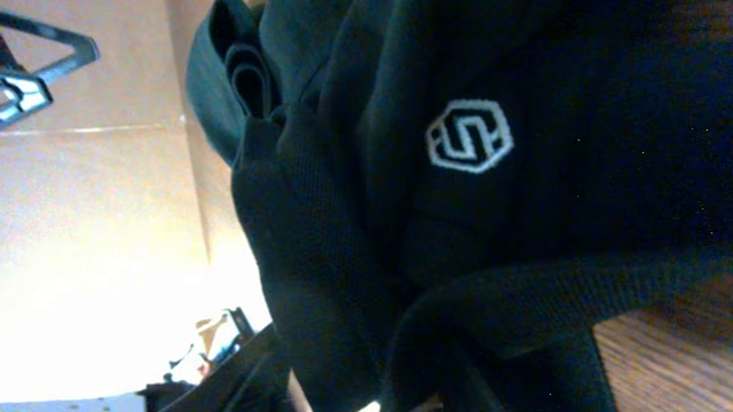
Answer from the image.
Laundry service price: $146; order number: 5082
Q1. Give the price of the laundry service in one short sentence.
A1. The laundry service price is $146.

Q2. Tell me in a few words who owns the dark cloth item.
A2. Can't tell from the photo

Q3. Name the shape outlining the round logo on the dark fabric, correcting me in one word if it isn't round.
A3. Hexagonal

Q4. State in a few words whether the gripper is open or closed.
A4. Can't tell; the jaws are unclear

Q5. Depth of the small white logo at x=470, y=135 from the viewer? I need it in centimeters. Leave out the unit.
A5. 8.7

